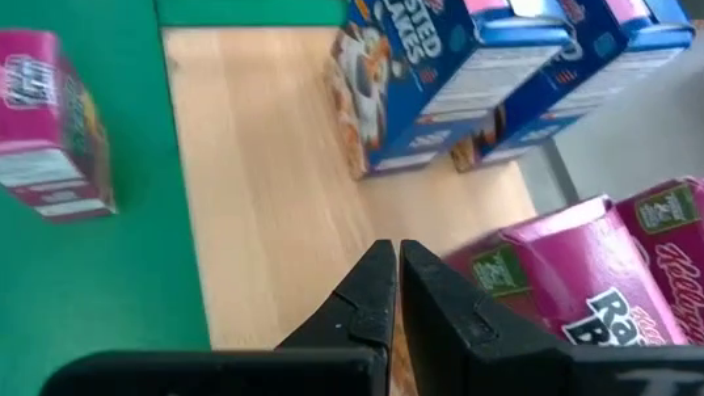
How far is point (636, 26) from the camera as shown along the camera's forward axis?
0.148 m

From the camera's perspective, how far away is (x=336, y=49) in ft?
0.738

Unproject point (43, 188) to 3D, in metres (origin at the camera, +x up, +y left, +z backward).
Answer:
(0.006, 0.184, -0.258)

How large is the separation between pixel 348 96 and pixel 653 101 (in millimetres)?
2237

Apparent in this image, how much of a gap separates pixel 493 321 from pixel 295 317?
0.149 m

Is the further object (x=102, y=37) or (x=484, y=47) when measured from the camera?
(x=102, y=37)

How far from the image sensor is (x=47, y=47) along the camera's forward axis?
0.233m

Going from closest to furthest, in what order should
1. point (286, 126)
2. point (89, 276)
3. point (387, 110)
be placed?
1. point (387, 110)
2. point (286, 126)
3. point (89, 276)

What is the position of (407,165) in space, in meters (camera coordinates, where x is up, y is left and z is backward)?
(0.017, -0.030, -0.229)

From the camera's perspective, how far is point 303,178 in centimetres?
22.5

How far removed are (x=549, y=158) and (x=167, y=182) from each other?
156.0 cm

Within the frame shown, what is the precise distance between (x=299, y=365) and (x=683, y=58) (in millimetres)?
2801

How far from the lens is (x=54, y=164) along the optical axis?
23.6 centimetres

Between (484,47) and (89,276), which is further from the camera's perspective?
(89,276)

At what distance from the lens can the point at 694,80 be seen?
207.4 centimetres

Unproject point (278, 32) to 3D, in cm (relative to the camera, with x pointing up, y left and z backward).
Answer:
(9.8, 4.3, -25.2)

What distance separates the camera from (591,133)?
172.7cm

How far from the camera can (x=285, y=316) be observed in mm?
200

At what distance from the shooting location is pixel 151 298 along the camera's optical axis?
31.9cm

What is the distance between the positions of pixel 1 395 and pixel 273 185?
0.230 metres

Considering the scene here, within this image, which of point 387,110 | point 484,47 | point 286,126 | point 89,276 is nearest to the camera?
point 484,47

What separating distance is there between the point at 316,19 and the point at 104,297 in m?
0.243
